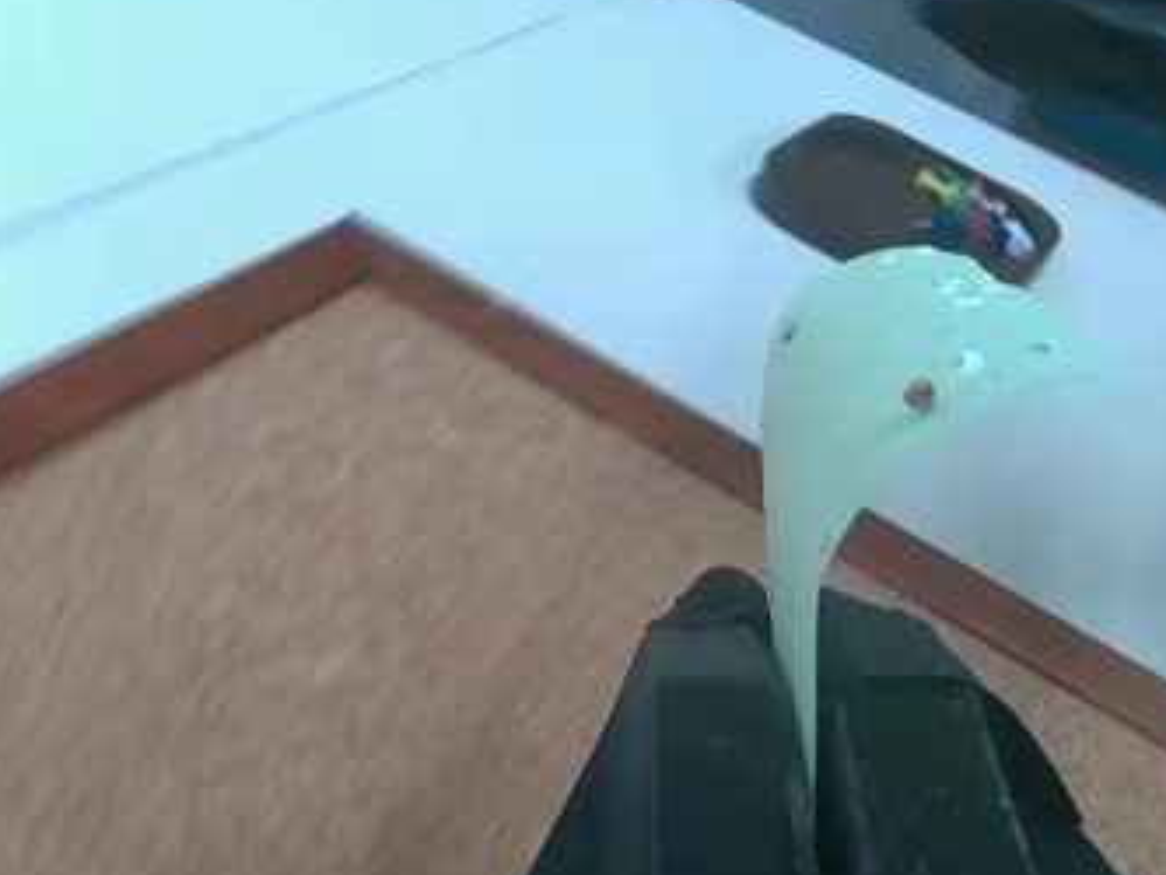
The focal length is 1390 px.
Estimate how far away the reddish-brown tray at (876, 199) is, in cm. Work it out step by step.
Real span ≈ 9.1 cm
Edge pixels: (774, 148), (1031, 276)
Span in the image = √((1031 − 774)² + (276 − 148)²) = 287 px
Depth = focal length × real span / span in the image = 1390 × 9.1 / 287 = 44.1 cm
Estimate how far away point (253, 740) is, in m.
0.20
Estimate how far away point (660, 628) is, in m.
0.08
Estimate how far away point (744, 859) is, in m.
0.06
